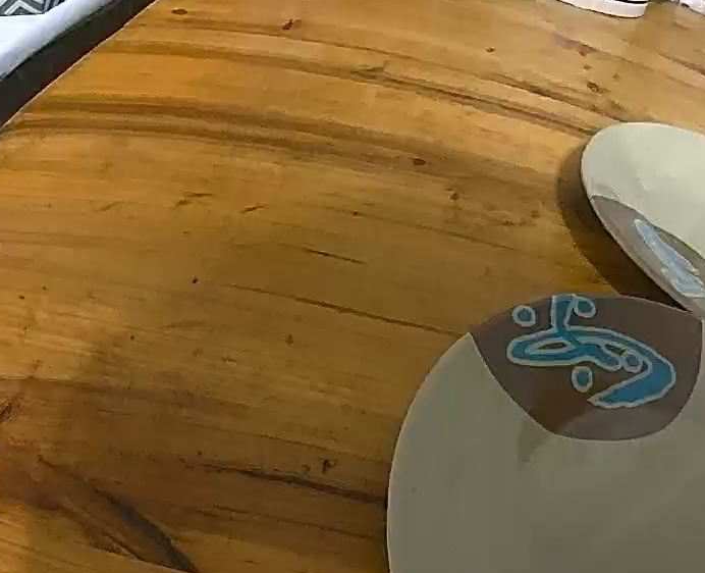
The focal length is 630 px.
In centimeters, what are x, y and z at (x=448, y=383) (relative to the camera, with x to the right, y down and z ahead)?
(2.3, 2.3, 14.4)

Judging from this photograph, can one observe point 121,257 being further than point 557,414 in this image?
Yes

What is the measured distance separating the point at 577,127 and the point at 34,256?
249 millimetres

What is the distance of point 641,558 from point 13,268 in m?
0.21

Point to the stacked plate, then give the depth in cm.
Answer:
(635, 545), 13.2 cm

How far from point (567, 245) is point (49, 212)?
19.5cm

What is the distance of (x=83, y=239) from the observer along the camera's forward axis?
20.8 centimetres

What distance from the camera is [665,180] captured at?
0.25m

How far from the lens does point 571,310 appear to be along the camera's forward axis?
170mm

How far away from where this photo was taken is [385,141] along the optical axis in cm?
26.1

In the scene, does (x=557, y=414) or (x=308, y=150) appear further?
(x=308, y=150)

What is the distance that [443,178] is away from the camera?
24.6cm

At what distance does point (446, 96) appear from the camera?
298 millimetres

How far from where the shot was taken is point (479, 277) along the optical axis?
208 millimetres

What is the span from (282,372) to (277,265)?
4.3 centimetres

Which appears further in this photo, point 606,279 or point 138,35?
point 138,35

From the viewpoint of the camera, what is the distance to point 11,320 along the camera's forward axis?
0.595 feet

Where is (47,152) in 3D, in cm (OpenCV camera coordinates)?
(-13.2, -6.4, 24.5)
